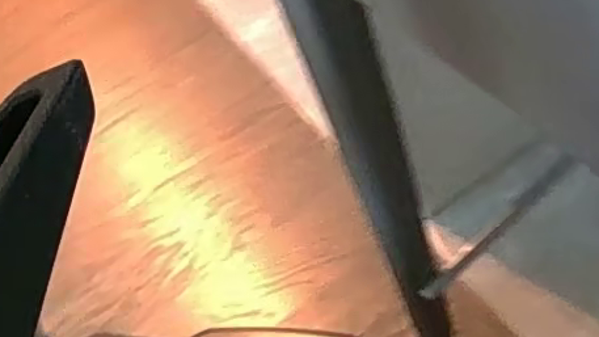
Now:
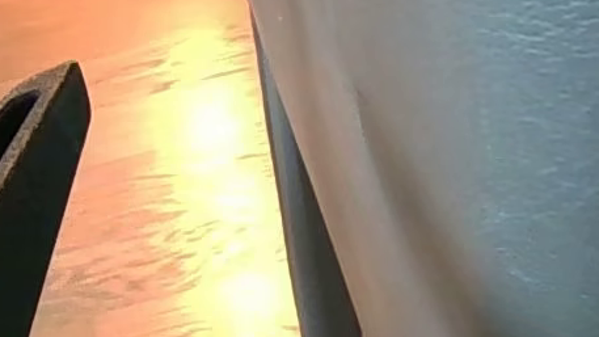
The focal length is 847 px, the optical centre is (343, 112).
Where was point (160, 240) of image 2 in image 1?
[118, 277]
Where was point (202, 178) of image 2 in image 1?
[137, 211]
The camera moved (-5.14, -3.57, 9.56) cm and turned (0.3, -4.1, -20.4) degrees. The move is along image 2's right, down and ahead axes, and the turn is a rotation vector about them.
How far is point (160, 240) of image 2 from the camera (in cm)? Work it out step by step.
In image 1: (118, 277)
Lens distortion: small
Without the rotation = (118, 277) rotated by (-0.3, 4.1, 20.4) degrees = (137, 202)
Shift in y = 202 − 240 = -38 px
Pixels from centre = 202 − 112 = 90 px
Depth = (focal length × move down − pixels from centre × move ahead) / shift = (847 × (-3.57) − 90 × 9.56) / (-38) = (-3023.79 − 860.4) / (-38) = -3884.19 / (-38) = 102.2 cm
